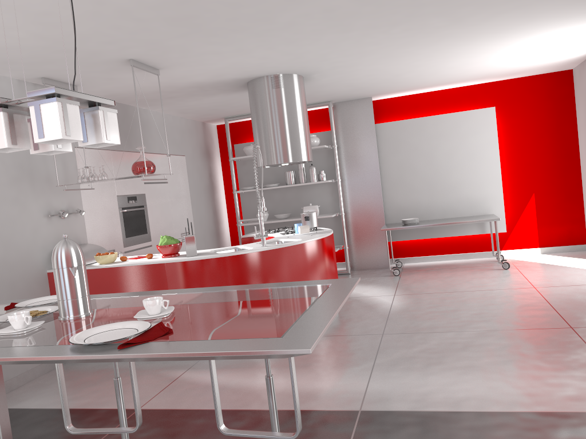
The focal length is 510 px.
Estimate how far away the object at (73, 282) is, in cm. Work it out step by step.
Edges: (64, 234), (76, 318)
True size ~ 29.1 cm
Size in the image = sqrt((76 - 64)**2 + (318 - 234)**2) = 85 px
Distance from the camera = focal length * true size / size in the image = 510 * 29.1 / 85 = 174.6 cm
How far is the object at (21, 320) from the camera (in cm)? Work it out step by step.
Edges: (9, 322), (31, 316)
True size ~ 7.2 cm
Size in the image = sqrt((31 - 9)**2 + (322 - 316)**2) = 23 px
Distance from the camera = focal length * true size / size in the image = 510 * 7.2 / 23 = 159.7 cm
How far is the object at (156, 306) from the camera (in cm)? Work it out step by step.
Edges: (142, 303), (168, 303)
True size ~ 8.2 cm
Size in the image = 168 - 142 = 26 px
Distance from the camera = focal length * true size / size in the image = 510 * 8.2 / 26 = 160.8 cm
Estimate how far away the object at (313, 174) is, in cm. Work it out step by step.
Edges: (312, 164), (314, 182)
True size ~ 26.2 cm
Size in the image = sqrt((314 - 312)**2 + (182 - 164)**2) = 18 px
Distance from the camera = focal length * true size / size in the image = 510 * 26.2 / 18 = 742.3 cm
